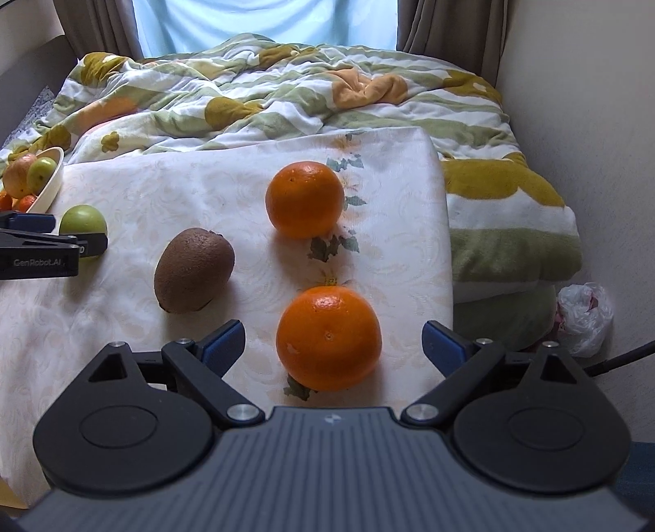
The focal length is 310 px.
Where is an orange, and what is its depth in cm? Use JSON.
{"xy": [328, 340], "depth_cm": 14.2}
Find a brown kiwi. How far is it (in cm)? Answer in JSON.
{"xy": [196, 264], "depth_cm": 17.4}
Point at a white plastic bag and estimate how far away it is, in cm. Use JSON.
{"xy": [585, 313], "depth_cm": 43.7}
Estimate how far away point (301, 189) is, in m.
0.20
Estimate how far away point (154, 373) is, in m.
0.07
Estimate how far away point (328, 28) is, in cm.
110.9
